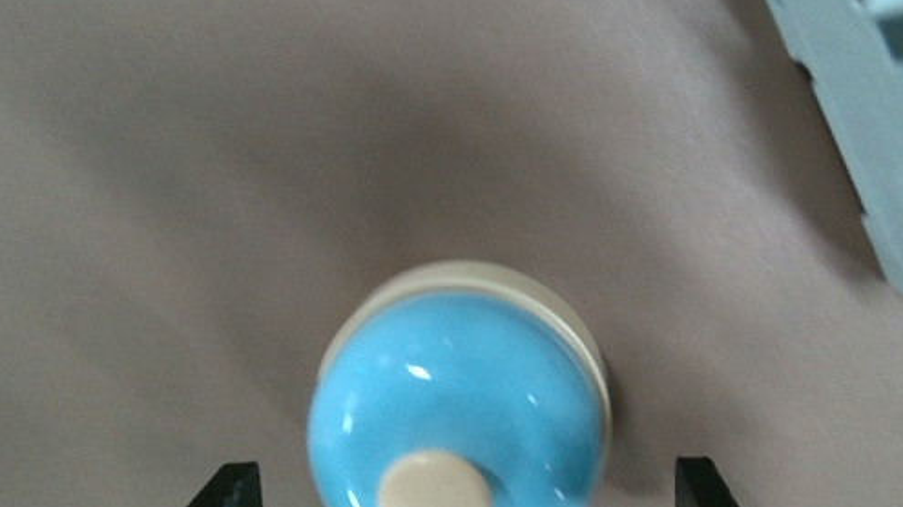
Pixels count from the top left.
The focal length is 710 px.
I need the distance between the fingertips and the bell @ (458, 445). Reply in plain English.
Right now, the bell @ (458, 445) is 4.5 centimeters from the gripper tips.
